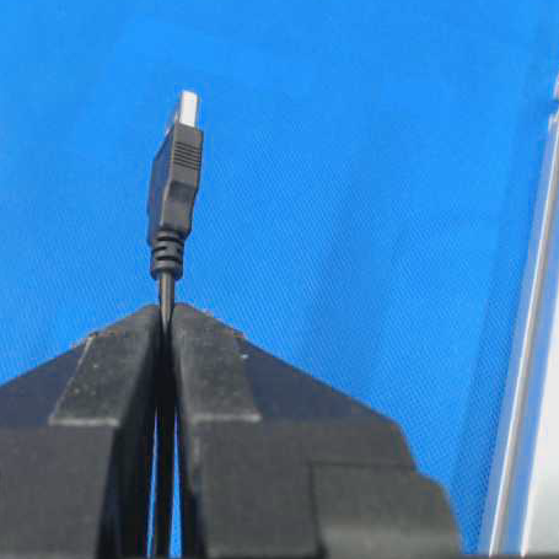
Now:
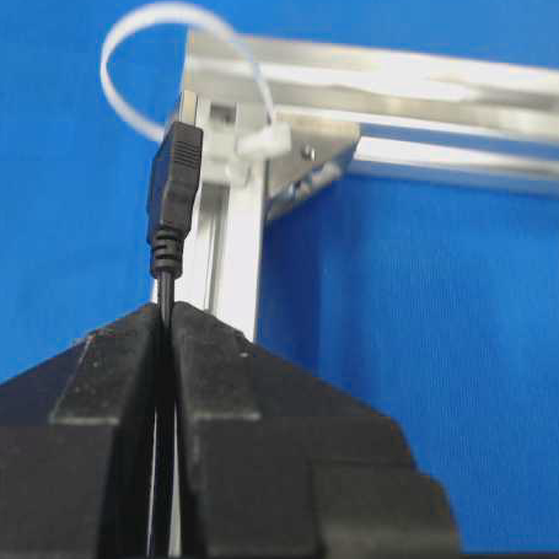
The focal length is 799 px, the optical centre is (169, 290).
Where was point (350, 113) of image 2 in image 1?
out of view
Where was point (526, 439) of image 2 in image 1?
out of view
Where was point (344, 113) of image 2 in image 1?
out of view
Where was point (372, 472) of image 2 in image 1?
on the gripper
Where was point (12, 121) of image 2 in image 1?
[395, 73]
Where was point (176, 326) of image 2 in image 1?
on the gripper
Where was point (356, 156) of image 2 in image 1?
out of view
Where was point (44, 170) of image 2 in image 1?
[424, 124]
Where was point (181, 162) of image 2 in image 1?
moved
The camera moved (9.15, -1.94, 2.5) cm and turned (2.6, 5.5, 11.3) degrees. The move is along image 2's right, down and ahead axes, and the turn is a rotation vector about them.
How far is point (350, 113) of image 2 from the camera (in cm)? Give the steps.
In image 1: out of view, so can't triangulate
Depth by eye ≈ 24.4 cm
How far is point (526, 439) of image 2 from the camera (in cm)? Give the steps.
In image 1: out of view, so can't triangulate
Depth by eye ≈ 23.0 cm
